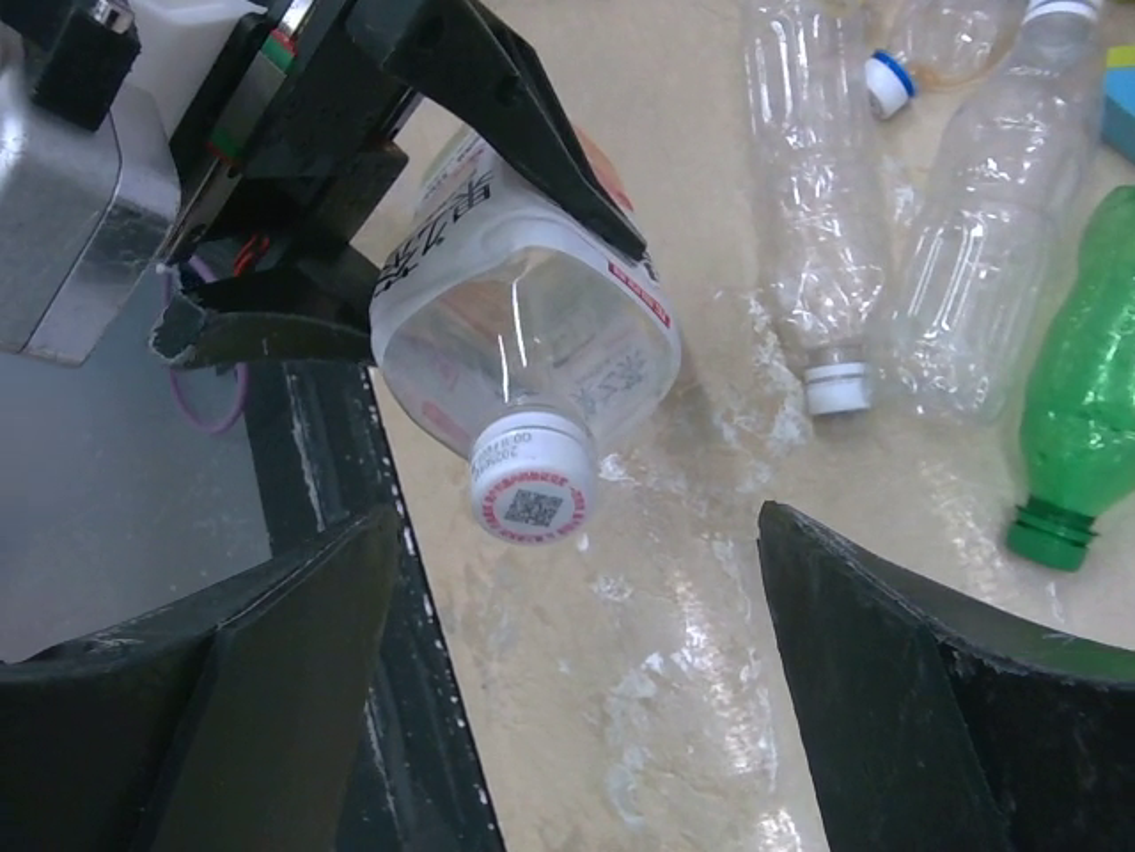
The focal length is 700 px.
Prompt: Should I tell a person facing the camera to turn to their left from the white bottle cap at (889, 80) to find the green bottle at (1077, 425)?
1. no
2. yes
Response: 2

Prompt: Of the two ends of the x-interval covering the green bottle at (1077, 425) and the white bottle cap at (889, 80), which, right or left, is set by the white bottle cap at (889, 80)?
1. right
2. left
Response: 2

